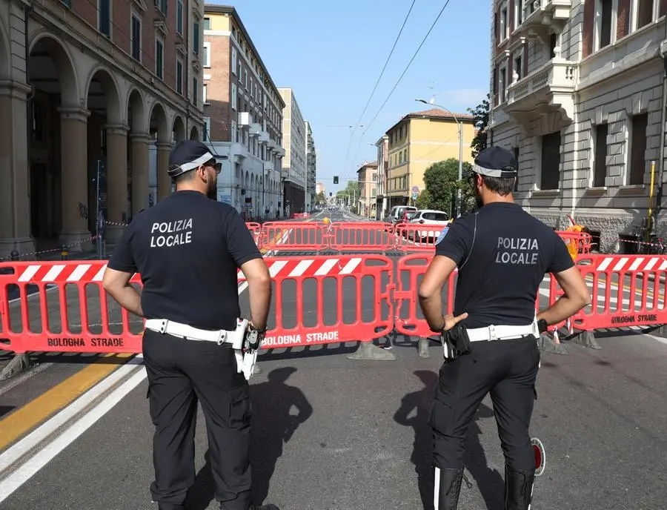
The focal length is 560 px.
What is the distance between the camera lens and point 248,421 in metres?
2.65

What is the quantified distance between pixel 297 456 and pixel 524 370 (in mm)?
1728

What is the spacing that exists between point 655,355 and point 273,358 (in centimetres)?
431

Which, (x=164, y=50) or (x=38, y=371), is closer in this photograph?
(x=38, y=371)

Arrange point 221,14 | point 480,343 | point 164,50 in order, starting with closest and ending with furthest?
point 480,343 < point 164,50 < point 221,14

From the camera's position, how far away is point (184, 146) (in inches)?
105

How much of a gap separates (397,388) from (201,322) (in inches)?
117

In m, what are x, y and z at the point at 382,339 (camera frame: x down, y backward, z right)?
(1.07, -7.13, 0.63)

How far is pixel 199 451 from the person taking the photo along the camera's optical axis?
3740mm

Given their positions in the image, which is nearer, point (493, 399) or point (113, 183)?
point (493, 399)

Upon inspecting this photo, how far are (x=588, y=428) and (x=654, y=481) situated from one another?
0.81 metres

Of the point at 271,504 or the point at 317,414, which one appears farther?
the point at 317,414

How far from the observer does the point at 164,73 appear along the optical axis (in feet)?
94.1

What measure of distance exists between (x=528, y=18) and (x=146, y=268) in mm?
25740

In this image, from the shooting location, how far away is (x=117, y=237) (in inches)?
918

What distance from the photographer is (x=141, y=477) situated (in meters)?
3.37

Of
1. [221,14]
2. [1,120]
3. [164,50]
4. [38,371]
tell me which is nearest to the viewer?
[38,371]

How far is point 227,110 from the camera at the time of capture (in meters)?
45.4

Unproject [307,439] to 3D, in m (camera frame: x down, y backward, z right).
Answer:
(1.30, -3.93, -0.18)

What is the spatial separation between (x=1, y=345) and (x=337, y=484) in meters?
4.24

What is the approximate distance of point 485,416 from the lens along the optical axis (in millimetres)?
4367

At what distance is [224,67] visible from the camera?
4481 centimetres

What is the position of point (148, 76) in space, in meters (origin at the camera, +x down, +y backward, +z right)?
(-8.19, -25.73, -8.49)
